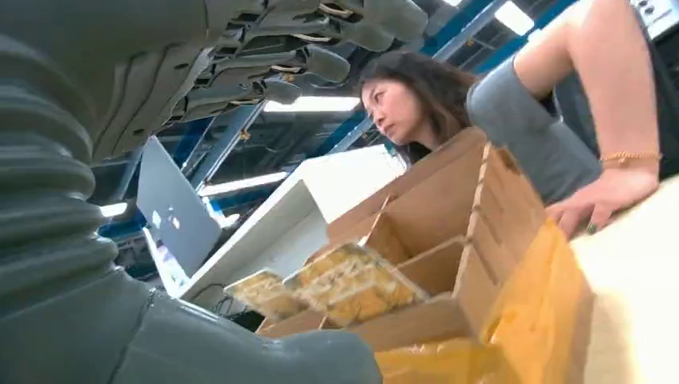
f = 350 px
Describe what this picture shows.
A grey robotic hand is in the foreground near a cardboard box with dividers and patterned pieces in it, while a dark-haired person looks off to the left with a laptop in the background.
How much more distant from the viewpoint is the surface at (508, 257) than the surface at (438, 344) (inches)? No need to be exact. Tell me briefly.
The depth of the surface at (508, 257) exceeds that of the surface at (438, 344) by 1 inch.
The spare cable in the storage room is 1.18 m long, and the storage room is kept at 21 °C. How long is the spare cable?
1.18 m
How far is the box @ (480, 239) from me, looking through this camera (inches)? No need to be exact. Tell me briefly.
Relative to the camera, the box @ (480, 239) sits at a depth of 6 inches.
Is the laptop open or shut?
Open
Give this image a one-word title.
Robotics
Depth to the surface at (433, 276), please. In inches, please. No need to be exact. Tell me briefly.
Along the camera's viewing axis, the surface at (433, 276) is 6 inches out.
